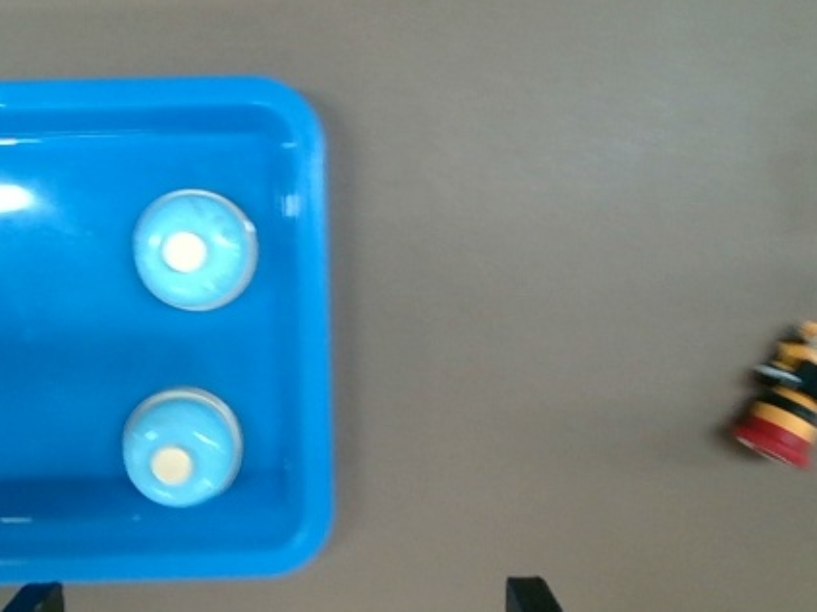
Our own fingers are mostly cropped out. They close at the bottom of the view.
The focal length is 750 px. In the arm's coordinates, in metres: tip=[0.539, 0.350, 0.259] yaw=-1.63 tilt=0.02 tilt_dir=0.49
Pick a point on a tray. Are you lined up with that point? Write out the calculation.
Tray: pixel (315, 340)
Going straight down, the gripper lands at: (314, 392)
Error right in the picture ≈ 0.000 m
Error up in the picture ≈ 0.027 m
Picture right, in the arm's axes = (cos(yaw), sin(yaw)) = (cos(-1.63), sin(-1.63)) = (-0.059, -0.998)
Picture up, in the arm's axes = (-sin(yaw), cos(yaw)) = (0.998, -0.059)
Move = error right × picture right + error up × picture up = 0.000 × (-0.059, -0.998) + 0.027 × (0.998, -0.059) = (0.027, -0.002) m
New position = tip + move = (0.539, 0.350) + (0.027, -0.002) = (0.566, 0.348) m
Distance to move = √(0.027² + (-0.002)²) = 0.027 m
Lined up (within 0.02 m)? 0.027 ≥ 0.02, so no
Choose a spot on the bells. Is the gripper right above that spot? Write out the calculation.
Bells: pixel (197, 250)
Going straight down, the gripper lands at: (314, 392)
Error right in the picture ≈ -0.057 m
Error up in the picture ≈ 0.075 m
Picture right, in the arm's axes = (cos(yaw), sin(yaw)) = (cos(-1.63), sin(-1.63)) = (-0.059, -0.998)
Picture up, in the arm's axes = (-sin(yaw), cos(yaw)) = (0.998, -0.059)
Move = error right × picture right + error up × picture up = -0.057 × (-0.059, -0.998) + 0.075 × (0.998, -0.059) = (0.078, 0.052) m
New position = tip + move = (0.539, 0.350) + (0.078, 0.052) = (0.617, 0.402) m
Distance to move = √(0.078² + 0.052²) = 0.094 m
Lined up (within 0.02 m)? 0.094 ≥ 0.02, so no
